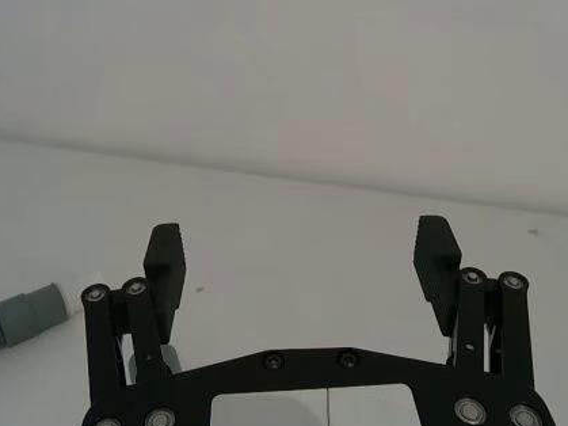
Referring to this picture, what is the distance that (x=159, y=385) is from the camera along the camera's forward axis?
0.12 m

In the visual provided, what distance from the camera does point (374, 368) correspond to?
122 mm

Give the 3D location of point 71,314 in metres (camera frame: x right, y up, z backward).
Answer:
(-0.151, -0.071, -0.379)

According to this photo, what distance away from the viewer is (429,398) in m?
0.12

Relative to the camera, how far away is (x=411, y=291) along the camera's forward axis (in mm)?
417

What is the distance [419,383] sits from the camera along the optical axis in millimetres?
119

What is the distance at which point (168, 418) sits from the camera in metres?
0.11

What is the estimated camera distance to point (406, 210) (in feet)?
1.64

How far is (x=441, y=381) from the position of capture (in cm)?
11.9

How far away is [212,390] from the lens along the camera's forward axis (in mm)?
118

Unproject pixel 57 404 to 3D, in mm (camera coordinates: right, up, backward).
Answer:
(-134, -114, -319)
